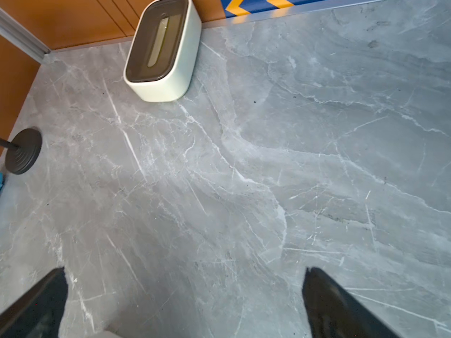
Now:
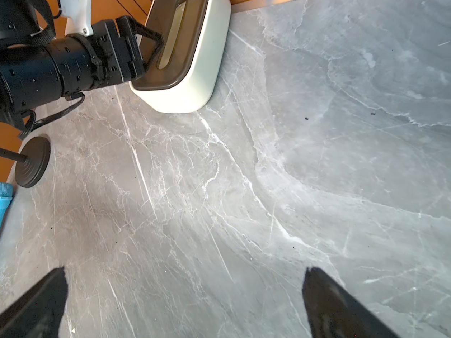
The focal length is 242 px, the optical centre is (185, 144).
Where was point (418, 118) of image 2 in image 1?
[319, 98]
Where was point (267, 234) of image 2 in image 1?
[230, 180]
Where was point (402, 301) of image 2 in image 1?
[309, 205]
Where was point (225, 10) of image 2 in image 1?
[197, 26]
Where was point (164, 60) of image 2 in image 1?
[152, 60]
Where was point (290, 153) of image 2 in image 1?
[244, 125]
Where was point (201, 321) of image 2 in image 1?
[184, 246]
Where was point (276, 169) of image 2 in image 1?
[235, 137]
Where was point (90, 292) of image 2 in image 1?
[90, 247]
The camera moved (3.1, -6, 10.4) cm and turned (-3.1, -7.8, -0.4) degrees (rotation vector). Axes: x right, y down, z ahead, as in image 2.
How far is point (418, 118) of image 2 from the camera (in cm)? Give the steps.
Match in image 1: (319, 98)
Lens distortion: small
Without the rotation = (319, 98) rotated by (3.1, 7.8, 0.4) degrees = (368, 80)
Parallax in x = 368 - 418 = -50 px
Pixels from centre = 368 - 185 = 183 px
Depth = (focal length * move right - pixels from centre * move ahead) / parallax = (242 * 3.1 - 183 * 10.4) / (-50) = (750.2 - 1903.2) / (-50) = -1153 / (-50) = 23.1 cm
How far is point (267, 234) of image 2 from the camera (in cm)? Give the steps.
Match in image 1: (230, 180)
Lens distortion: small, but non-square pixels can throw off triangulation
Depth by eye ≈ 26.6 cm
